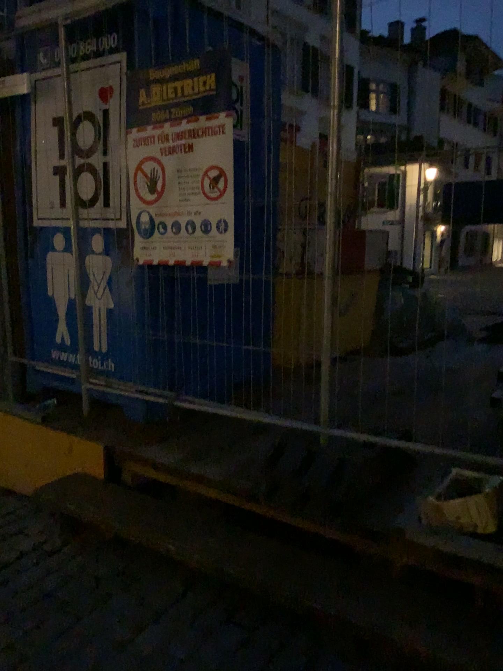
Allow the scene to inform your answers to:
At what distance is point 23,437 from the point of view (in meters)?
3.31

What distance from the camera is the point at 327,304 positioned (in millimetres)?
2102

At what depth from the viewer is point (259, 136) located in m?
3.36

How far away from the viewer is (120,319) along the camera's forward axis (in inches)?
114

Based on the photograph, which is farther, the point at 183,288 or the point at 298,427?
the point at 183,288

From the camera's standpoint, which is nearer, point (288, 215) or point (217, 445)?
point (288, 215)

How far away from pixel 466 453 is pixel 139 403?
1.64 meters

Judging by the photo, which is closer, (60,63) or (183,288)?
(183,288)

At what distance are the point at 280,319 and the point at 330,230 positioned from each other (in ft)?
1.35

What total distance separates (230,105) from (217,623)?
6.54ft

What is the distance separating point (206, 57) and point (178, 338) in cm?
124

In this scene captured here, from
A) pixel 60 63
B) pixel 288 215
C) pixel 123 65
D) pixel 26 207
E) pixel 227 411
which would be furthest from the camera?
pixel 26 207

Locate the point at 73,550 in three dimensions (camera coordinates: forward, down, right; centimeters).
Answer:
(263, 105, -83)

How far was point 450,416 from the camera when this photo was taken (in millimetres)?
3051

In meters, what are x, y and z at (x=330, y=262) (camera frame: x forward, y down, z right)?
(2.09, -0.25, 0.30)

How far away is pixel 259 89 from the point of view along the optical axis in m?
3.19

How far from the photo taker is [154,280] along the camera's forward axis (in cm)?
274

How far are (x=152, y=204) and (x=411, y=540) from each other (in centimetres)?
175

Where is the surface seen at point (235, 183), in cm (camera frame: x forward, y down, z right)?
(332, -86, -9)

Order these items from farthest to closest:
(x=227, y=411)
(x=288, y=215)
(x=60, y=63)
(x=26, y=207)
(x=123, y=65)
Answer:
(x=26, y=207) > (x=60, y=63) > (x=123, y=65) > (x=227, y=411) > (x=288, y=215)

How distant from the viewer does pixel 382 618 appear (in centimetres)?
177

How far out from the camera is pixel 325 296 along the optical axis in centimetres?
210

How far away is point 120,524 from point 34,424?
3.55 feet
